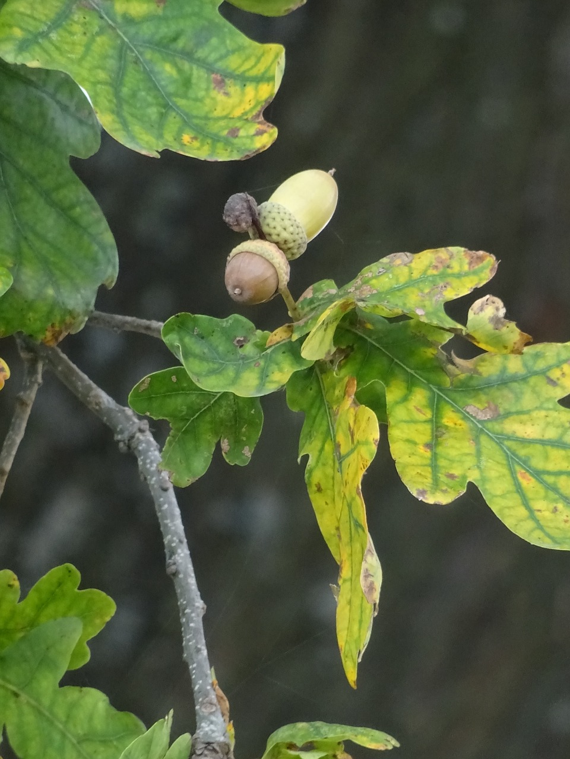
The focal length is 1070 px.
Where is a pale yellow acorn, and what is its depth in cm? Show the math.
Location: (298, 210)
Edge pixels: (274, 242), (328, 173)
Size in pixels = √((328 - 274)² + (242 - 173)²) = 88 px
Actual size ≈ 2.5 cm
Distance = focal length × actual size / size in pixels = 1070 × 2.5 / 88 = 30.4 cm
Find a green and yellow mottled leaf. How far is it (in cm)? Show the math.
Location: (339, 497)
Edge pixels: (323, 370), (353, 686)
Size in pixels = √((353 - 323)² + (686 - 370)²) = 317 px
Actual size ≈ 8.1 cm
Distance = focal length × actual size / size in pixels = 1070 × 8.1 / 317 = 27.3 cm
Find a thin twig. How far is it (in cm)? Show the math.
Location: (125, 323)
Edge pixels: (89, 318), (161, 329)
Size in pixels = √((161 - 89)² + (329 - 318)²) = 73 px
Actual size ≈ 2.3 cm
Distance = focal length × actual size / size in pixels = 1070 × 2.3 / 73 = 33.7 cm
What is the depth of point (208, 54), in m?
0.27
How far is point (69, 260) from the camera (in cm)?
30.7
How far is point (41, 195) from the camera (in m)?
0.31
